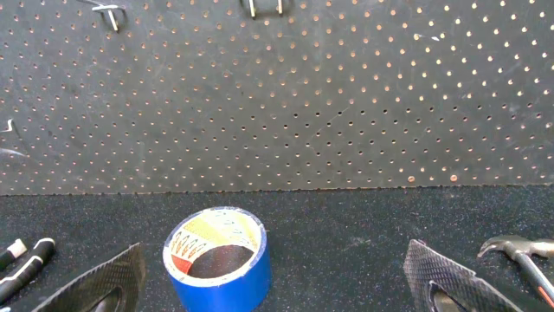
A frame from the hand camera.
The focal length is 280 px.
> Does the hand have to go higher or lower in its camera image to point at the blue tape roll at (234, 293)?
down
> Determine whether the hammer is within 0.5 metres of the end-effector fingertips. Write 1 for yes and 0 for no.
1
> How far is the pegboard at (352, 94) from where the fingertips are, in metres? Number only.
0.254
> Which way is the blue tape roll, left or right of the gripper jaws?
left
> How far ahead along the tool axis is the blue tape roll from the TCP, in metres? Number only.
0.069
